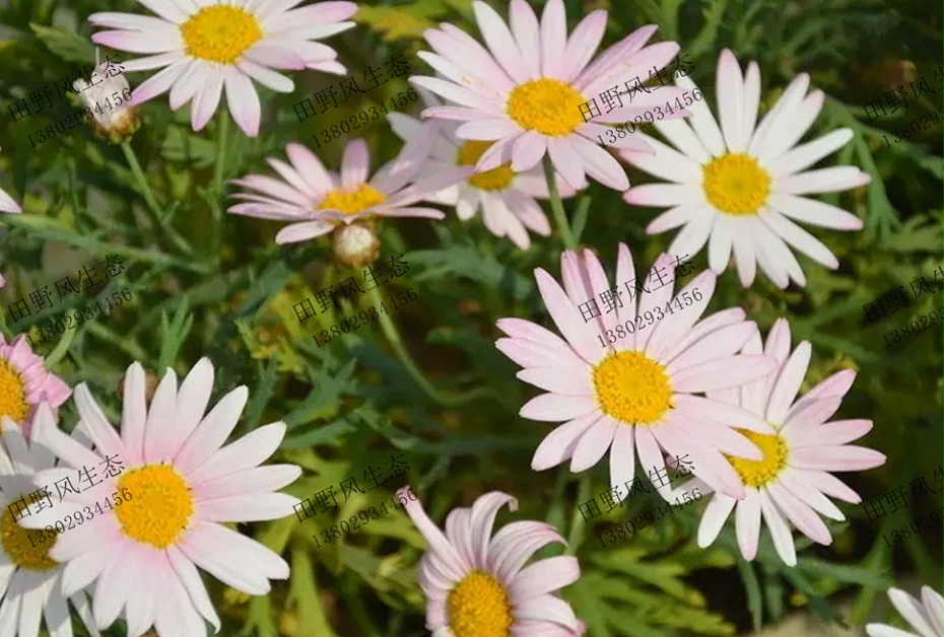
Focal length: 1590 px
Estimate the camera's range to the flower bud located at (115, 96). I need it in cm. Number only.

32.7

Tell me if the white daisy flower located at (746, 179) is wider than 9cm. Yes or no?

no

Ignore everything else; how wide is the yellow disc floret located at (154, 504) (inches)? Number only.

0.6

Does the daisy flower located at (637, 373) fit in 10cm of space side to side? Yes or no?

yes

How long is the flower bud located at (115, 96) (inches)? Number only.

0.6

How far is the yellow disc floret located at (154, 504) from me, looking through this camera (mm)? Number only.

290

